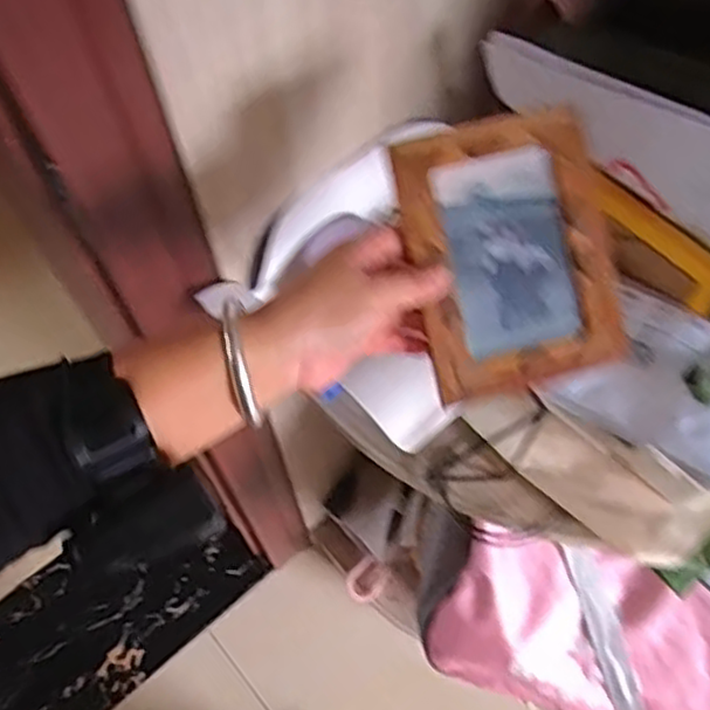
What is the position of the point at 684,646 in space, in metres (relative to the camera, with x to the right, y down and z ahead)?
(0.319, 0.282, 0.728)

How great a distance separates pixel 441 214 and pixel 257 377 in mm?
145

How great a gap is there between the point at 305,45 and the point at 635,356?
34.7 cm

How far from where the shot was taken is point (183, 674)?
1.248 meters

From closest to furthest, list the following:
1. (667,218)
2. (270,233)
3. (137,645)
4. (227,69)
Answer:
(227,69)
(667,218)
(270,233)
(137,645)

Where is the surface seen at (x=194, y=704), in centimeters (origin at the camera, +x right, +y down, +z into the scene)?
(-26.2, 57.2, 122.8)

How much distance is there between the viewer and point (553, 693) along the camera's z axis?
2.501 ft

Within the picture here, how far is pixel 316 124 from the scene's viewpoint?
1.920 feet

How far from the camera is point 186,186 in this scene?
54.9 cm

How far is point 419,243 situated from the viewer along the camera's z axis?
437 millimetres

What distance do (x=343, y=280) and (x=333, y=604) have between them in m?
0.983

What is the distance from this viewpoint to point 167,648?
49.98 inches

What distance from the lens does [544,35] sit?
628 millimetres

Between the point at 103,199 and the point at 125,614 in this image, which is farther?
the point at 125,614

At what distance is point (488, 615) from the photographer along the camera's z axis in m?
0.725

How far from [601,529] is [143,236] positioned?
43.4 cm

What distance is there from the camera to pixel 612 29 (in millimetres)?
612

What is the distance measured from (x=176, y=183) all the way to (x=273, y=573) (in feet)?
3.036

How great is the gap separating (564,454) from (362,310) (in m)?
0.328

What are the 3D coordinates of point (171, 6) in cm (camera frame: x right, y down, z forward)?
(-11.0, -20.8, 44.9)

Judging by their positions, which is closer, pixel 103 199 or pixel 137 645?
pixel 103 199

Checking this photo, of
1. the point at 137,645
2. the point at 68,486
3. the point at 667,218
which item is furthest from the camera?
the point at 137,645

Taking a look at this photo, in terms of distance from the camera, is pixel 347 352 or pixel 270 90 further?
pixel 270 90
